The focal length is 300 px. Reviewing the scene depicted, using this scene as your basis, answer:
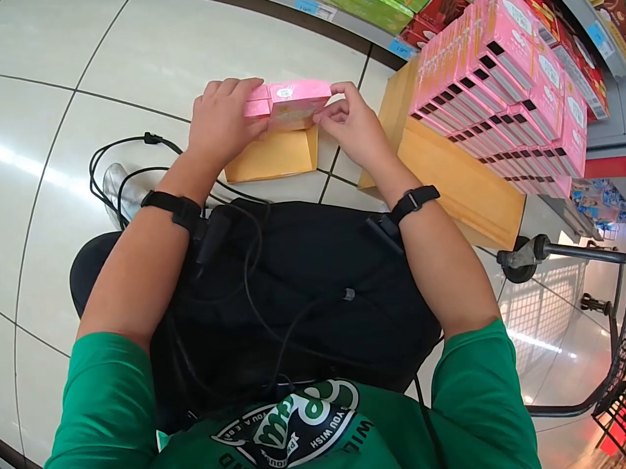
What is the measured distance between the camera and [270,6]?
0.52 m

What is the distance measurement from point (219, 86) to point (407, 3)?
1.165 ft

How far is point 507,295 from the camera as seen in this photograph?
724mm

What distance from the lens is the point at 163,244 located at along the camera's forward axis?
0.969 ft

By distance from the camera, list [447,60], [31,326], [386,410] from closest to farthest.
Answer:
[386,410], [447,60], [31,326]

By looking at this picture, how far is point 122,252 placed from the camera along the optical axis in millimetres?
277

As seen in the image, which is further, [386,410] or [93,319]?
[386,410]

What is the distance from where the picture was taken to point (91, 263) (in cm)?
32.7

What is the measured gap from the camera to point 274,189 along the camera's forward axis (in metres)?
0.56

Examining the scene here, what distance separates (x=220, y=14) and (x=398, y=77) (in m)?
0.40

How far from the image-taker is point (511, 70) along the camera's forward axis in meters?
0.27

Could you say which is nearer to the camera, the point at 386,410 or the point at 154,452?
the point at 154,452

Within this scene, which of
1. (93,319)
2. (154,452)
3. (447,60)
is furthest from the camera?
(447,60)

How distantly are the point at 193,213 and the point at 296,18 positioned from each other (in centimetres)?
49.9

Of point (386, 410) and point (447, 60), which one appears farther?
point (447, 60)

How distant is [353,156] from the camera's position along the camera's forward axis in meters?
0.41

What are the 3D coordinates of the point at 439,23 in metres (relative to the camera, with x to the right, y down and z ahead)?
(0.239, -0.360, 0.403)

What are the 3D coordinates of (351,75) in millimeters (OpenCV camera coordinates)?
(95, -345, 598)

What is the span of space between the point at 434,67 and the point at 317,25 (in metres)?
0.29

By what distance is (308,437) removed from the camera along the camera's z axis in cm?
27.3

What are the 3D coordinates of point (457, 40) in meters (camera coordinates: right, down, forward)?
(0.229, -0.281, 0.348)

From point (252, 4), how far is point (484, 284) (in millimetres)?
671

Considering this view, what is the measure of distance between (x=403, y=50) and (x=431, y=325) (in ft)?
1.66
